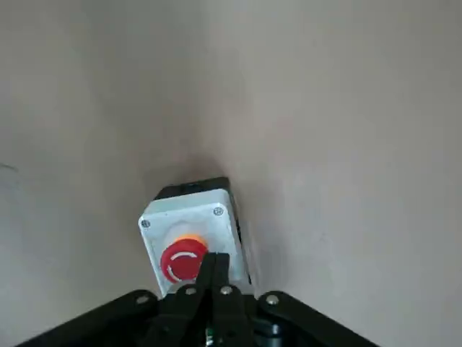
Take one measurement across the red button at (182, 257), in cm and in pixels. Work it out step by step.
Actual span ~ 3.3 cm
Edge pixels: (172, 282), (190, 239)
Span in the image = sqrt((190 - 172)**2 + (282 - 239)**2) = 47 px
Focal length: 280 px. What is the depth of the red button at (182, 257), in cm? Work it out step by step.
Depth = focal length * actual span / span in the image = 280 * 3.3 / 47 = 19.7 cm
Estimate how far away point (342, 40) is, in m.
0.229
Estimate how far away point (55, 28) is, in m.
0.232
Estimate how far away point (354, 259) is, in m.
0.297
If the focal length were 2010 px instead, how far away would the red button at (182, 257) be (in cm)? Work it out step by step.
Depth = focal length * actual span / span in the image = 2010 * 3.3 / 47 = 141.1 cm
